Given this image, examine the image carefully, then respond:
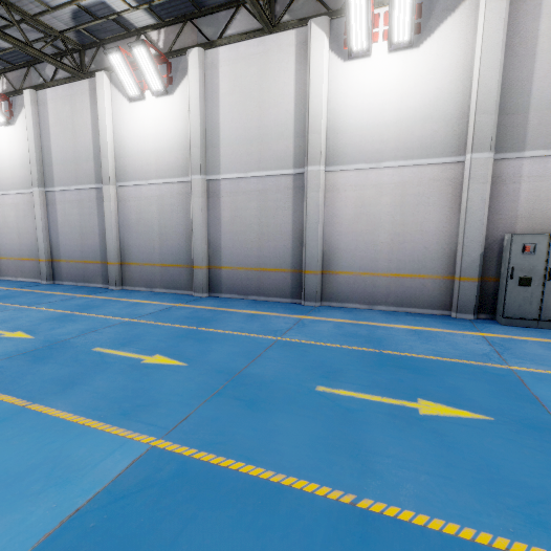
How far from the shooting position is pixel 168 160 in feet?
38.6

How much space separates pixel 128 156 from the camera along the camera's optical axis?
12.3 metres

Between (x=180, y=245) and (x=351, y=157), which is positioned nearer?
(x=351, y=157)

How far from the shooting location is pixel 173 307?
9.85 m

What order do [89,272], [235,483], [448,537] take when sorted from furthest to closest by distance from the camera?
[89,272] → [235,483] → [448,537]

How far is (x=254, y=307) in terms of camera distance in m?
10.0

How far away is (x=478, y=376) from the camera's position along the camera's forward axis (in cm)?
528

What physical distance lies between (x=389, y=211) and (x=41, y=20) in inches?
507

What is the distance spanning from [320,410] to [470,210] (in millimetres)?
7122

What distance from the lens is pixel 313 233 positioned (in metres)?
10.1

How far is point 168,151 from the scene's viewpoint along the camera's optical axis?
1173 centimetres

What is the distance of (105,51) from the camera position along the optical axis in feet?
35.1

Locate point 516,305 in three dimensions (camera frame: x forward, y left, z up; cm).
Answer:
(825, -567, -72)

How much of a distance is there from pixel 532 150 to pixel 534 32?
8.45 feet

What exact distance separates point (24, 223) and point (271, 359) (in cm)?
1487

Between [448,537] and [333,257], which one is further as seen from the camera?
[333,257]

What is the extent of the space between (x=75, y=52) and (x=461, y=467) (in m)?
16.8

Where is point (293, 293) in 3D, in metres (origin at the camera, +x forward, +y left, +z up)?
(10.75, -0.56, -0.60)

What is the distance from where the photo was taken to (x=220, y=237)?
11.4 metres

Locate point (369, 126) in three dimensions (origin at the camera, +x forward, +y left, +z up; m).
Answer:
(9.53, -2.54, 4.08)

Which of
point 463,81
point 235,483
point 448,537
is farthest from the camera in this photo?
point 463,81

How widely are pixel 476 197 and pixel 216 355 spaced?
742 cm

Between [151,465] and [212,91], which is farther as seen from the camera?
[212,91]
